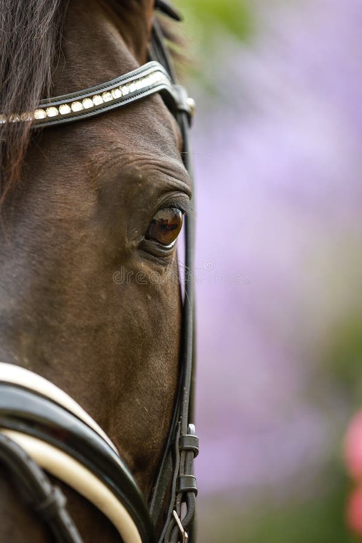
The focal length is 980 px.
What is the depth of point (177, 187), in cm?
85.7
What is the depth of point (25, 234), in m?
0.770
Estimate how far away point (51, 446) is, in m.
0.724
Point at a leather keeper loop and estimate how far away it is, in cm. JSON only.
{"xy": [51, 504], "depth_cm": 70.0}
